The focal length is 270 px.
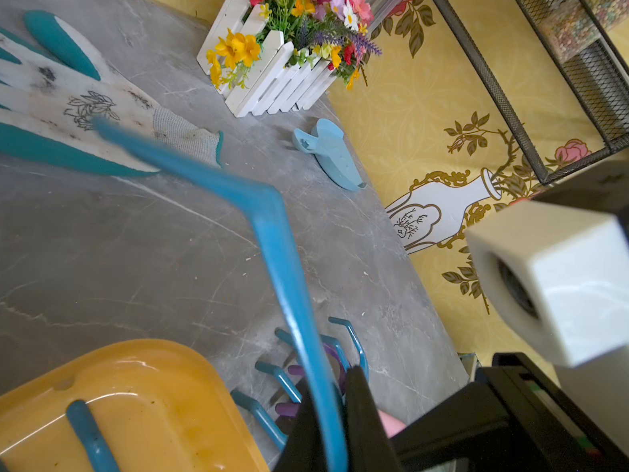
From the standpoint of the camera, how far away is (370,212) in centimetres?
53.1

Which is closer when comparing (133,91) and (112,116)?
(112,116)

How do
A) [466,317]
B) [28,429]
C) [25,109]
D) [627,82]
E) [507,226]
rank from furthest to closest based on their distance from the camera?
[466,317] → [627,82] → [25,109] → [28,429] → [507,226]

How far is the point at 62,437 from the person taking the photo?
0.163 meters

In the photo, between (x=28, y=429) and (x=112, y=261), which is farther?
(x=112, y=261)

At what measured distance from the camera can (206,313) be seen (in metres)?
0.244

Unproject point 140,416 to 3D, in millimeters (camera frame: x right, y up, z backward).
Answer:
(-113, -110, -187)

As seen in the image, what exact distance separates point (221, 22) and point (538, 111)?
53.3cm

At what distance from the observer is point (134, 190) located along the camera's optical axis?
9.66 inches

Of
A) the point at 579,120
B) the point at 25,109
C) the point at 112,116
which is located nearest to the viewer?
the point at 25,109

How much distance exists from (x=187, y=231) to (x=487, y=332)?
62.1 cm

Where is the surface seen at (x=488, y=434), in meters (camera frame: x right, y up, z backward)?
(0.062, -0.066, -0.093)

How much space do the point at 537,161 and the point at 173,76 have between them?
54.5 cm

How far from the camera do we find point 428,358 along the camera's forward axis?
0.461 meters

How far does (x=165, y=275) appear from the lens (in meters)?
0.234

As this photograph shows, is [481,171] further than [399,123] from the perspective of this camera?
No

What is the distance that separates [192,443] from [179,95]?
325 mm

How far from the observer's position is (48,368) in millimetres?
172

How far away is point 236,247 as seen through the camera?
0.955 feet

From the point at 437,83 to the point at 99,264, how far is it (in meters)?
0.623

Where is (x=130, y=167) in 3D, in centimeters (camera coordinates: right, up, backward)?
(-15.7, 5.5, -24.0)

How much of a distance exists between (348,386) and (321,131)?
47.0 cm

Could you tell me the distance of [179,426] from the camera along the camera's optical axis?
0.196 metres
